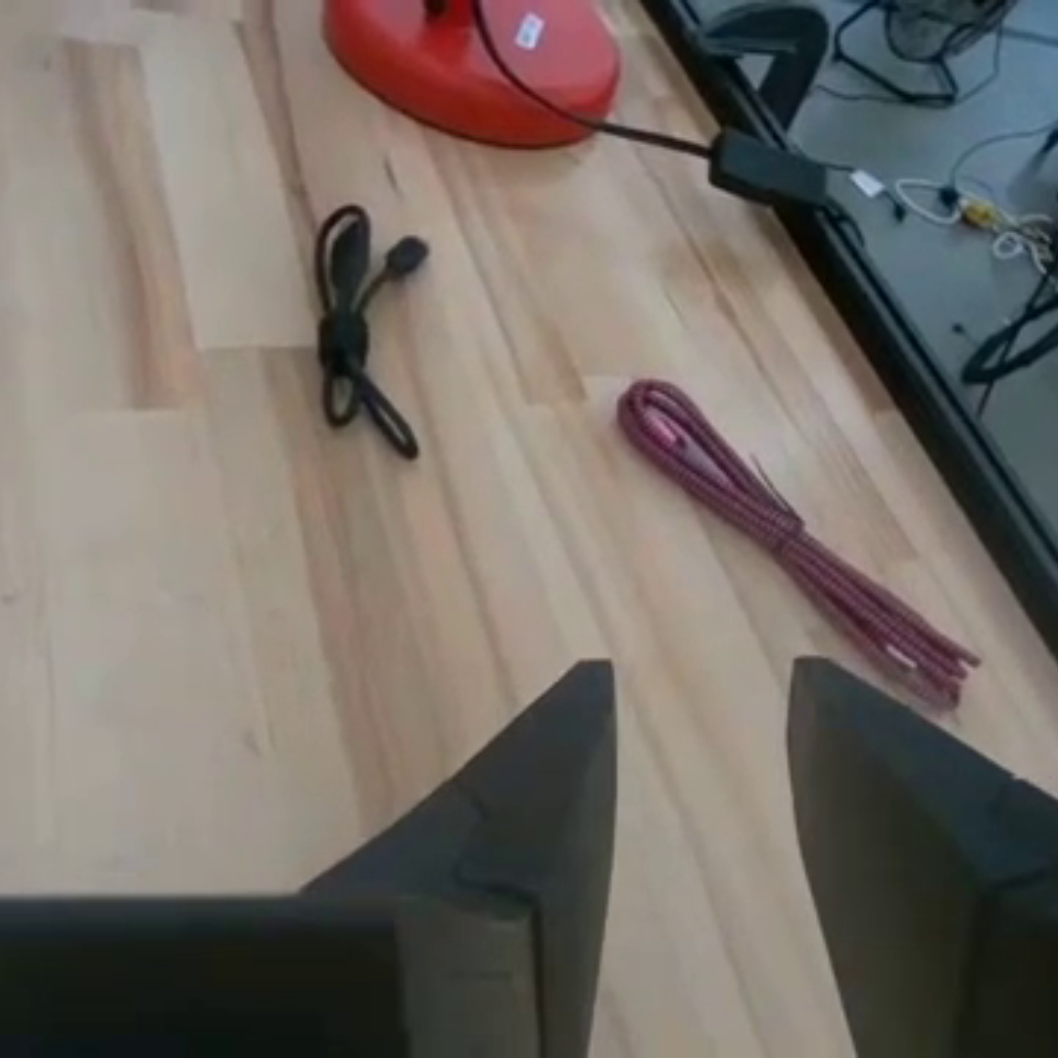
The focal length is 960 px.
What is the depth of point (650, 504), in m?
0.354
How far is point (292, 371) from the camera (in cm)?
33.1
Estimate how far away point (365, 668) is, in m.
0.278
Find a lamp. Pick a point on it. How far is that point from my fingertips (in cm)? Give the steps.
Where the fingertips would meet: at (713, 699), depth ≈ 10.9 cm
Lamp: at (404, 42), depth ≈ 43.1 cm
Forward = object depth - fingertip depth = 43.1 - 10.9 = 32.2 cm
Right of the fingertips ≈ -10.9 cm
Down from the fingertips ≈ -24.3 cm
Distance = sqrt(forward^2 + right^2 + down^2) = sqrt(32.2^2 + (-10.9)^2 + (-24.3)^2) = 41.8 cm
